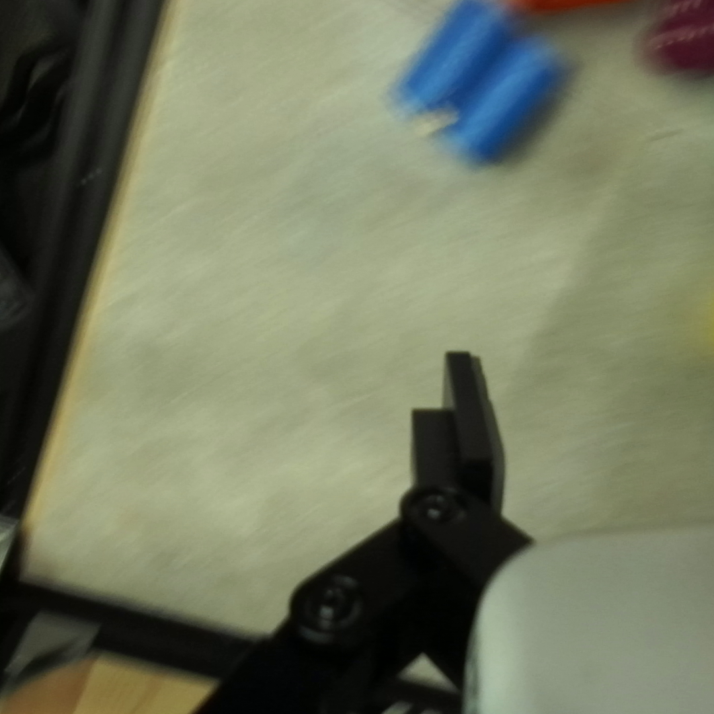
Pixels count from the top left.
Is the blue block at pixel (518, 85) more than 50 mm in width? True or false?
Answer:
False.
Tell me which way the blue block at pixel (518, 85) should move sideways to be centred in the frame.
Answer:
Left.
